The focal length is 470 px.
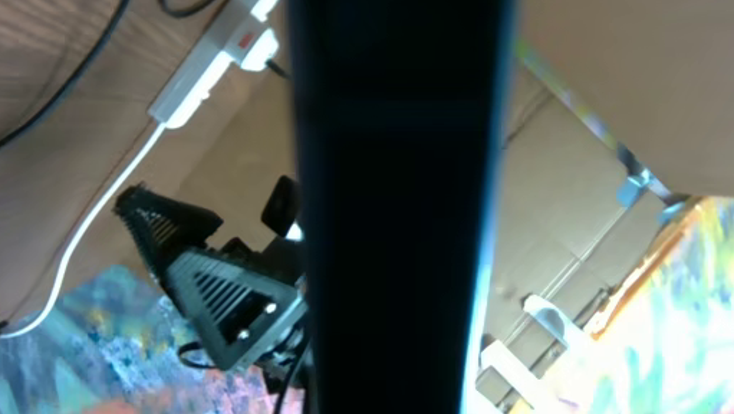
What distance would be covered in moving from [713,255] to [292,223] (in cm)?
109.2

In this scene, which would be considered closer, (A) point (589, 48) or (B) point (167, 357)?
(A) point (589, 48)

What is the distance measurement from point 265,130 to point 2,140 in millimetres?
647

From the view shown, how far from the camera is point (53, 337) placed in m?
0.976

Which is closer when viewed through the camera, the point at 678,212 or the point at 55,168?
the point at 55,168

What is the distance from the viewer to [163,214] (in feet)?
1.118

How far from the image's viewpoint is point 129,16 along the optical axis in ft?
1.150

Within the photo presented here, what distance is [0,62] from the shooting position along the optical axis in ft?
0.891

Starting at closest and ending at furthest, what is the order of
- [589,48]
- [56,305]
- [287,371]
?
[287,371]
[589,48]
[56,305]

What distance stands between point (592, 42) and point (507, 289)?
534 millimetres

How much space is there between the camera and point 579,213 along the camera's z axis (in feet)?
3.263

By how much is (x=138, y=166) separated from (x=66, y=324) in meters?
0.578

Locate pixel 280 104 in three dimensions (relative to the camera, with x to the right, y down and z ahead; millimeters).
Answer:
(-172, -205, 954)

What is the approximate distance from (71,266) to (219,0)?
0.431 m

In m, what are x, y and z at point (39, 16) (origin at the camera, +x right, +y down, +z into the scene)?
(-0.183, -0.106, 0.272)

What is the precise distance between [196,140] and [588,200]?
2.597 feet

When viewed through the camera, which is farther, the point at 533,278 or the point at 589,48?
the point at 533,278

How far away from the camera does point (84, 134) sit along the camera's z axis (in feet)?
1.376

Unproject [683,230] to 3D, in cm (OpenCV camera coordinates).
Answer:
(71.4, 5.3, 101.4)

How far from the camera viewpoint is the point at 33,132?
349 mm

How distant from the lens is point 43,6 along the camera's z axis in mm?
270

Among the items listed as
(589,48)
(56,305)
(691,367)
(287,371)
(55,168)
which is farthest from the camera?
(691,367)

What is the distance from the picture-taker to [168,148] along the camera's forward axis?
2.211 ft
